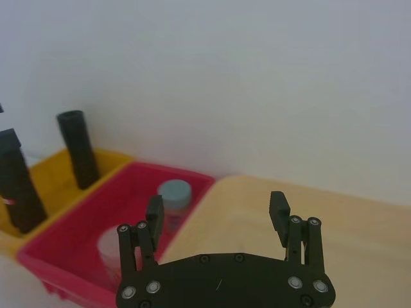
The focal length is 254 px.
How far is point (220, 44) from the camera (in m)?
0.34
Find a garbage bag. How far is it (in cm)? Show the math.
Location: (78, 149)
Opposite edges: (68, 152), (91, 145)
Apparent span = sqrt((91 - 68)**2 + (152 - 145)**2) = 24 px
Actual span ~ 4.5 cm
Depth = focal length * actual span / apparent span = 254 * 4.5 / 24 = 47.6 cm
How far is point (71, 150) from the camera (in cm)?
49.0
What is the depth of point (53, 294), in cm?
33.0
